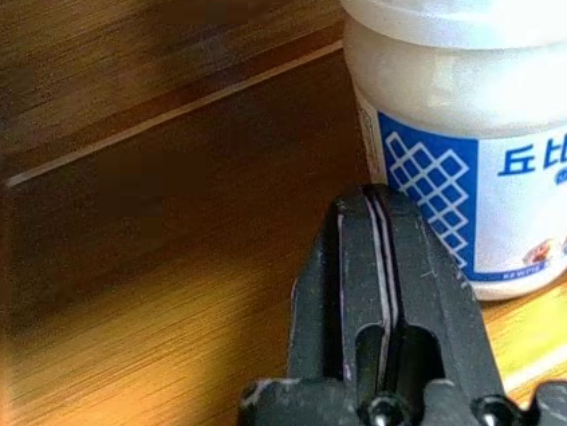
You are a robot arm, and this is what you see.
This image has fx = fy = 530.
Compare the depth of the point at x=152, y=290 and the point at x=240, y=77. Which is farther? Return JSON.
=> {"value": "point at x=240, y=77"}
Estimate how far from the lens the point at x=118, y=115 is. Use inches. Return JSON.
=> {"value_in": 9}
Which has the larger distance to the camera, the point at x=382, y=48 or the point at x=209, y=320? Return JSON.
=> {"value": "point at x=209, y=320"}
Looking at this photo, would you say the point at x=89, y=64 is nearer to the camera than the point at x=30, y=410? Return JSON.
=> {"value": false}
